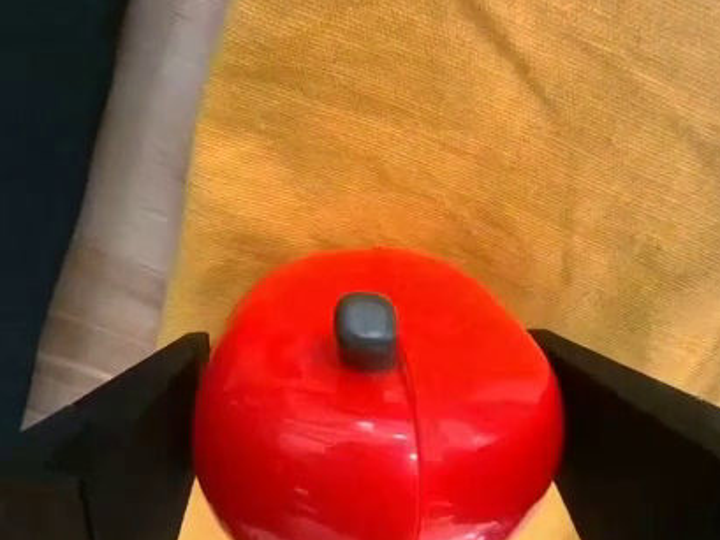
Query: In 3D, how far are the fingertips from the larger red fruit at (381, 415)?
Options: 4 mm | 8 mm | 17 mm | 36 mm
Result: 36 mm
